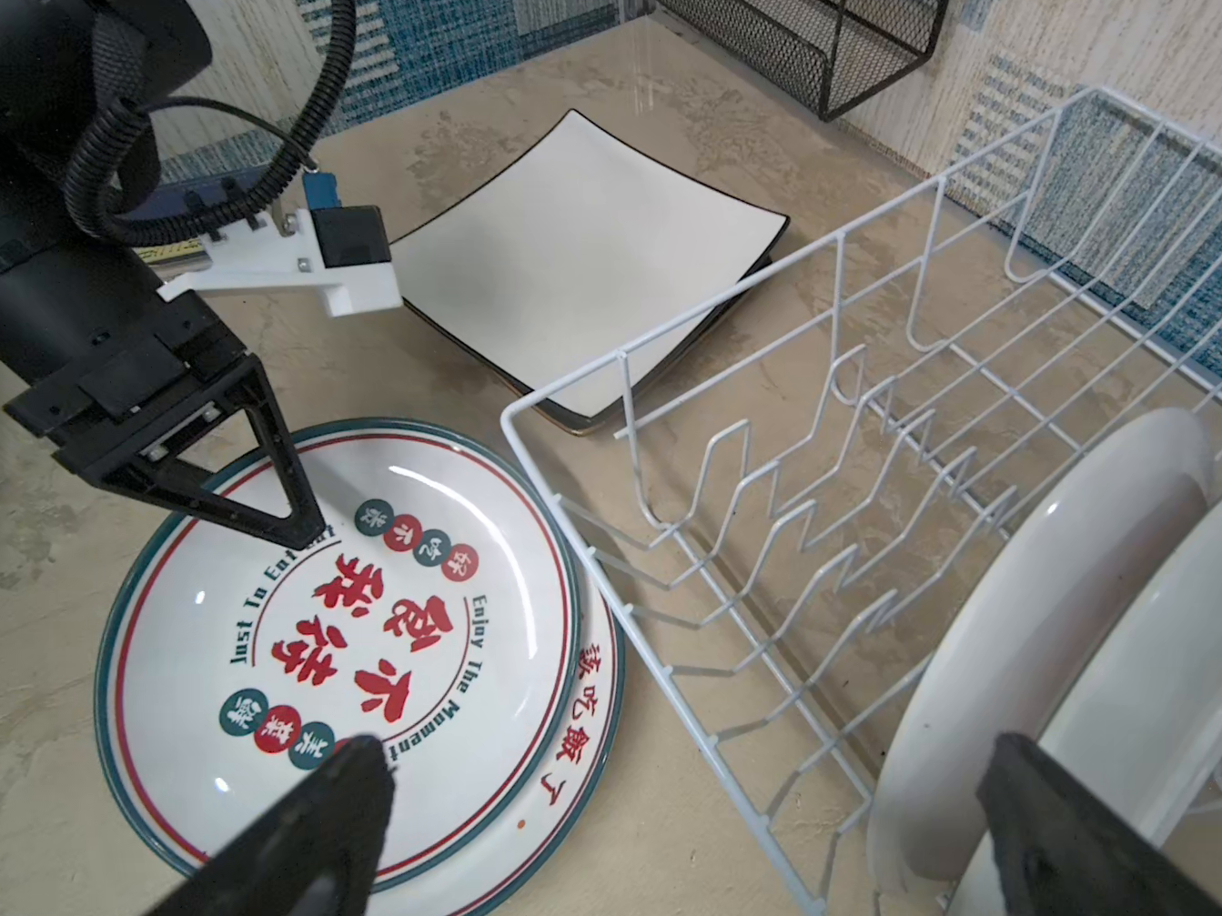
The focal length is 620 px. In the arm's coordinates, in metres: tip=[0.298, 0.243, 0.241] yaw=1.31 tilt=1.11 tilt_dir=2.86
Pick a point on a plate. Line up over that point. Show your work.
Plate: at (404, 630)
Spot straight below the gripper: (670, 869)
Offset right in the image ≈ -0.138 m
Offset up in the image ≈ 0.097 m
Image right, in the arm's axes = (cos(yaw), sin(yaw)) = (cos(1.31), sin(1.31)) = (0.258, 0.966)
Image up, in the arm's axes = (-sin(yaw), cos(yaw)) = (-0.966, 0.258)
Move = offset right × image right + offset up × image up = -0.138 × (0.258, 0.966) + 0.097 × (-0.966, 0.258) = (-0.129, -0.108) m
Goal = tip + move = (0.298, 0.243) + (-0.129, -0.108) = (0.169, 0.135) m
Distance to move = √((-0.129)² + (-0.108)²) = 0.168 m
Already lined up (within 0.02 m)? 0.168 ≥ 0.02, so no
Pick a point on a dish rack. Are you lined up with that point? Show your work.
Dish rack: at (792, 509)
Spot straight below the gripper: (670, 869)
Offset right in the image ≈ 0.071 m
Offset up in the image ≈ 0.164 m
Image right, in the arm's axes = (cos(yaw), sin(yaw)) = (cos(1.31), sin(1.31)) = (0.258, 0.966)
Image up, in the arm's axes = (-sin(yaw), cos(yaw)) = (-0.966, 0.258)
Move = offset right × image right + offset up × image up = 0.071 × (0.258, 0.966) + 0.164 × (-0.966, 0.258) = (-0.140, 0.111) m
Goal = tip + move = (0.298, 0.243) + (-0.140, 0.111) = (0.158, 0.354) m
Distance to move = √((-0.140)² + 0.111²) = 0.179 m
Lined up (within 0.02 m)? 0.179 ≥ 0.02, so no
